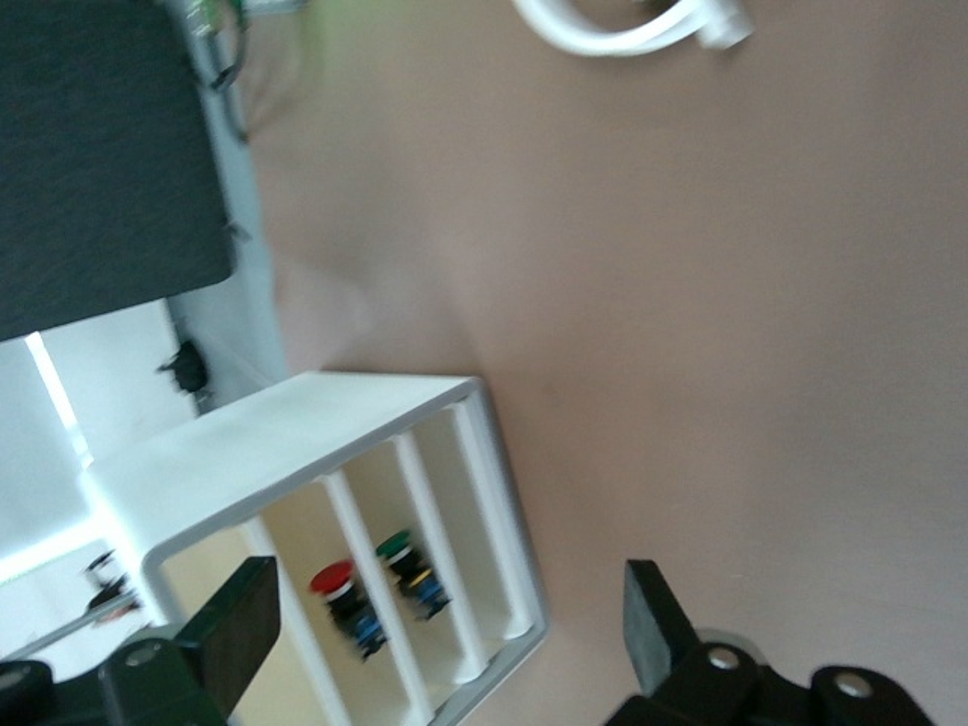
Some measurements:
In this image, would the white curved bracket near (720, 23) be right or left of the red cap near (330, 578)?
right
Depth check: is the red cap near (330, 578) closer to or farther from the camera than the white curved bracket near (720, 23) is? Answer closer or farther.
farther
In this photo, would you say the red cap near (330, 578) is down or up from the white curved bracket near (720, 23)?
down
